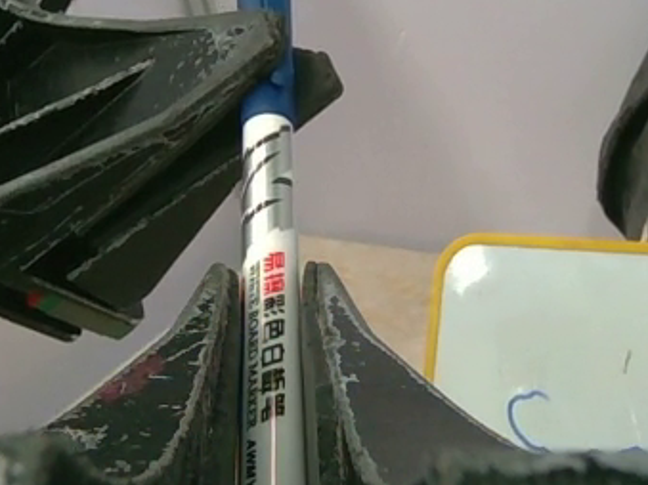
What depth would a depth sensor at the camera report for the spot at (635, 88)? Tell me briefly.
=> 648 mm from the camera.
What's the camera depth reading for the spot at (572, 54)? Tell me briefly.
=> Maybe 755 mm.
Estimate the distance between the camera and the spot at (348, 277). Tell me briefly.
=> Somewhere near 942 mm.
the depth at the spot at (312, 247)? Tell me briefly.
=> Roughly 1035 mm.
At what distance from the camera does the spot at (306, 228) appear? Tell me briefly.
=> I'd say 1065 mm.
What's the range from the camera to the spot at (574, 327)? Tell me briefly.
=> Looks like 413 mm.
